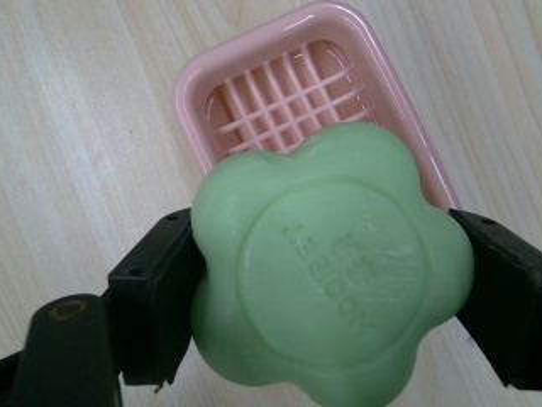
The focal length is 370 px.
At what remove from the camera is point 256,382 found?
0.075 metres

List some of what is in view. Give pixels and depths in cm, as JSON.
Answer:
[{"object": "green flower-shaped soap", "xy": [327, 267], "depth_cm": 6.7}]

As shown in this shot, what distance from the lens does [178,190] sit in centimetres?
17.2

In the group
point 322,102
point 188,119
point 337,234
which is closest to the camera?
point 337,234

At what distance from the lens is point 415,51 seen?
0.562ft

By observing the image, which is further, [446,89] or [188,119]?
[446,89]

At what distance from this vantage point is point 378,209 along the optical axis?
0.222 feet

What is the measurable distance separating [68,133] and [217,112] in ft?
0.242

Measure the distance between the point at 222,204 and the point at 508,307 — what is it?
0.059 metres

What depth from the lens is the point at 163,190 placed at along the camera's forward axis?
172 millimetres

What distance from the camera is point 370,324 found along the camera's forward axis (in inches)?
2.66

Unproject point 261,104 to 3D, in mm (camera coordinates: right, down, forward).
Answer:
(-4, -42, 157)

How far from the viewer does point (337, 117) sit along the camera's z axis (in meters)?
0.160

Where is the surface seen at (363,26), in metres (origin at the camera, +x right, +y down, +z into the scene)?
(0.035, -0.068, 0.139)

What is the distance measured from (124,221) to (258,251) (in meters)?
0.122

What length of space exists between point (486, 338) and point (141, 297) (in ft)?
0.234

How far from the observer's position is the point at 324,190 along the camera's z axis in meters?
0.068

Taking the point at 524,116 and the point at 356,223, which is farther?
the point at 524,116
